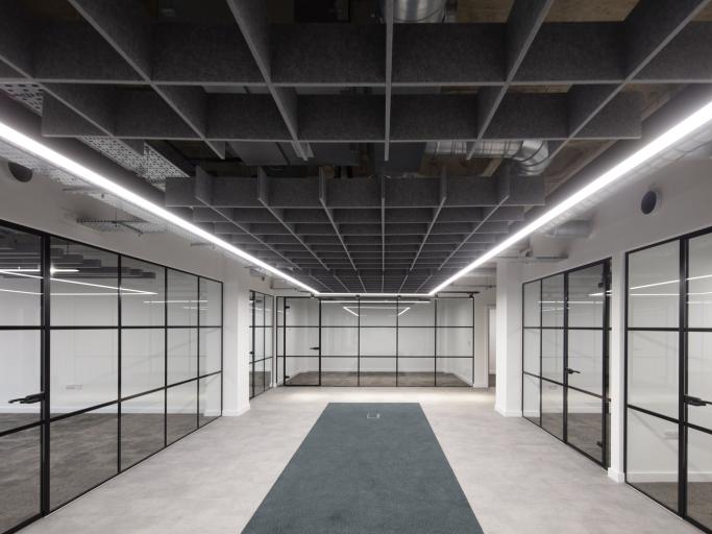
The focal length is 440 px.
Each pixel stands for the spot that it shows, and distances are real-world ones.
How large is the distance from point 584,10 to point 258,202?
9.01ft

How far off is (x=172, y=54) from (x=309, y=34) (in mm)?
598

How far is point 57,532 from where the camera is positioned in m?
4.09

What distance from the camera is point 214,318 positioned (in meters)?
9.03

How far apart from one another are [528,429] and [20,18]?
8679 millimetres

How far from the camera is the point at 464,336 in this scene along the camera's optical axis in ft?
46.6

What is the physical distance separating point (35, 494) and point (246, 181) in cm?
459

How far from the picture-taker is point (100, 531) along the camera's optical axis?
415cm

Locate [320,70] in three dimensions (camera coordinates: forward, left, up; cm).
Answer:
(195, 15, 86)

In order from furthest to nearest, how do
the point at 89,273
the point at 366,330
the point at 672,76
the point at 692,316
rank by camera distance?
the point at 366,330
the point at 89,273
the point at 692,316
the point at 672,76

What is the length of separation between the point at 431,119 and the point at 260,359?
1062 centimetres

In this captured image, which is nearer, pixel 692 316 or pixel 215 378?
pixel 692 316

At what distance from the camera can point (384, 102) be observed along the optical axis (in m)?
2.59

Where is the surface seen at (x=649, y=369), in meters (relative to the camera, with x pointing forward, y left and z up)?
(4.83, -3.26, -1.14)

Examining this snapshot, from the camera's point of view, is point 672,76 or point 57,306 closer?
point 672,76

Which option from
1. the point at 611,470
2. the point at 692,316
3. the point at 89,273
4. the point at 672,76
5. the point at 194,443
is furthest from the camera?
the point at 89,273

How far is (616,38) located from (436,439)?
680 centimetres

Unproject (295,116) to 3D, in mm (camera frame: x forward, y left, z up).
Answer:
(2521, 341, 854)

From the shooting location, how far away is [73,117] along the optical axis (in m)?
2.50

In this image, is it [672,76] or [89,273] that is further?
[89,273]

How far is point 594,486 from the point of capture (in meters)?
5.18

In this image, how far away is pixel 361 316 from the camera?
14.8 metres

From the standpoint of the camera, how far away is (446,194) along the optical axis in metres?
3.69
